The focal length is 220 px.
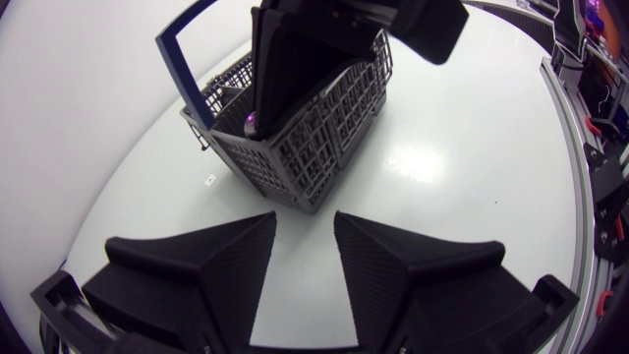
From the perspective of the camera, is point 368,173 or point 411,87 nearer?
point 368,173

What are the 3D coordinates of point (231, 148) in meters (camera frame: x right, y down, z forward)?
(-0.063, -0.010, 0.183)

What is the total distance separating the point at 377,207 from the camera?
0.214 meters

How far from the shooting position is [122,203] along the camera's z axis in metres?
0.348

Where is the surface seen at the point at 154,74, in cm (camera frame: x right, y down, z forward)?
(-42.0, -24.0, 48.5)

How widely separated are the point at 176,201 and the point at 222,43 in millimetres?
566

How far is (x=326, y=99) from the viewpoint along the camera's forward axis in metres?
0.170

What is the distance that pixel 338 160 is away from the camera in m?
0.221

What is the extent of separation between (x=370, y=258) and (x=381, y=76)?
0.789ft

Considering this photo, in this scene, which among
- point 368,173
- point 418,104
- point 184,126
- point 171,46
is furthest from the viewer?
point 184,126

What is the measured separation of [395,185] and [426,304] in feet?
0.670

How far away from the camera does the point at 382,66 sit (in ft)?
0.800

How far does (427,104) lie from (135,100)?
66.8 centimetres

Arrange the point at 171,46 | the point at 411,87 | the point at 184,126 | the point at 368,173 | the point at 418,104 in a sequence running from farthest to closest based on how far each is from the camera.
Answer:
1. the point at 184,126
2. the point at 411,87
3. the point at 418,104
4. the point at 368,173
5. the point at 171,46

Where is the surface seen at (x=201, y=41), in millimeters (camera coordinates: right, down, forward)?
(-322, -369, 571)

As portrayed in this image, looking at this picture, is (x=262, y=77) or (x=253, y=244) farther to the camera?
(x=262, y=77)

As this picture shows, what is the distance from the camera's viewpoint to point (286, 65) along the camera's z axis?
0.118 m

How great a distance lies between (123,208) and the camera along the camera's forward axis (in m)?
0.336

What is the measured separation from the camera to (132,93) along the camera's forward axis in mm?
447

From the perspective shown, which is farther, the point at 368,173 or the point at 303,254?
the point at 368,173

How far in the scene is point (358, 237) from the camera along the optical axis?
0.080m

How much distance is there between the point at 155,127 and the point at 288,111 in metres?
0.525

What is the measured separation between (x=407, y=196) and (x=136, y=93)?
2.142 ft
